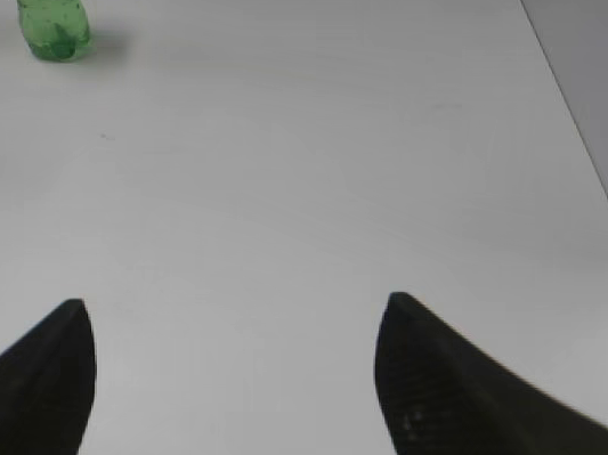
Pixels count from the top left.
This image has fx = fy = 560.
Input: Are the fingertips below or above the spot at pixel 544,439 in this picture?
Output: The fingertips appear above the spot at pixel 544,439 in the picture.
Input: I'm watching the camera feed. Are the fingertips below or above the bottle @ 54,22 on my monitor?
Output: The fingertips appear below the bottle @ 54,22 in the photo.
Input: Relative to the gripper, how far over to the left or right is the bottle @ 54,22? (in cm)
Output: Roughly 15.2 centimetres left.
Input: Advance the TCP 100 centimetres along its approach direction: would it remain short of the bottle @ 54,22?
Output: No
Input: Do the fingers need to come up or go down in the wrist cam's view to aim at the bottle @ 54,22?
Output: It has to go up to point at the bottle @ 54,22.
